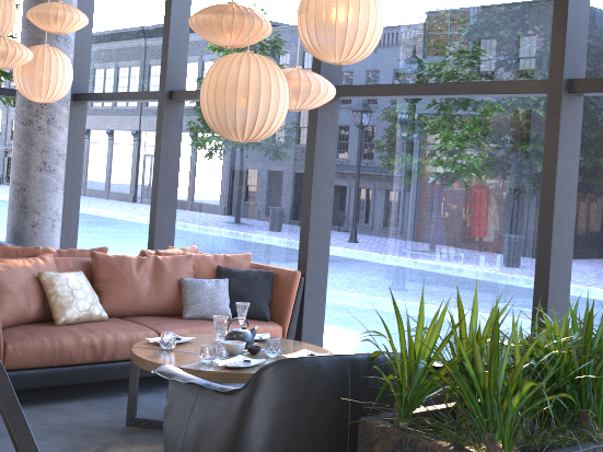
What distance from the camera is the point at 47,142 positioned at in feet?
30.8

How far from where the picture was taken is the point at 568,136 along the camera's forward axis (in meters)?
5.18

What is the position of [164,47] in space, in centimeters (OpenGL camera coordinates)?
(-117, 153, -834)

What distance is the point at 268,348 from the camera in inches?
207

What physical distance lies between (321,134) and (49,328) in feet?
7.28

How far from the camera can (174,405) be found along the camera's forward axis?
404cm

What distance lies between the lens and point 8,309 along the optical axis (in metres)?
5.81

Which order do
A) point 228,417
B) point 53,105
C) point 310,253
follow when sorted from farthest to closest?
point 53,105, point 310,253, point 228,417

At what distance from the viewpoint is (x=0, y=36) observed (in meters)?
7.66

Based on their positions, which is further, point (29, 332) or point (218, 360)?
point (29, 332)

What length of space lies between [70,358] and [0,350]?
0.41m

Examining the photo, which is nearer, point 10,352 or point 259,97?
point 259,97

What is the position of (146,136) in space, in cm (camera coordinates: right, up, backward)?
(-697, 407, -4427)

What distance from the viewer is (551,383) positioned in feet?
12.2

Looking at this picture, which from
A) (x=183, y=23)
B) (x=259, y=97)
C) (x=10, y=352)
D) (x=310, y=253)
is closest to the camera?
(x=259, y=97)

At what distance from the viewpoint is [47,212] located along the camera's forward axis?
373 inches

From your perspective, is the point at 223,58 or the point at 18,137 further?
the point at 18,137

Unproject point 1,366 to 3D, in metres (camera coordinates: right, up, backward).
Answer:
(-0.85, -0.39, -2.87)

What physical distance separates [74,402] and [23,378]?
1.25 ft

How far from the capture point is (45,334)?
18.8 feet

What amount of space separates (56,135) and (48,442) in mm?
4967

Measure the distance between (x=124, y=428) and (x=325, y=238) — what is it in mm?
2142

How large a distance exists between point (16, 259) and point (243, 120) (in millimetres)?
1962
